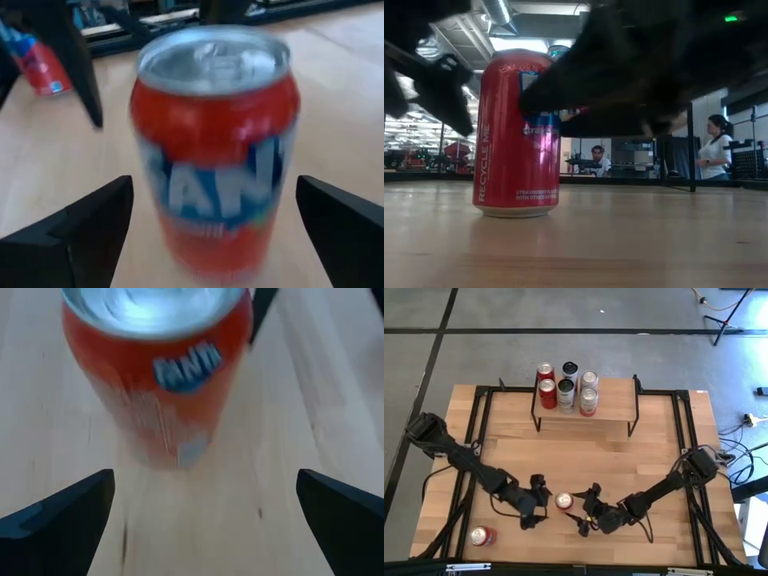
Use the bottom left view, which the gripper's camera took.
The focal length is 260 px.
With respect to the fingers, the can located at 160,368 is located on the left.
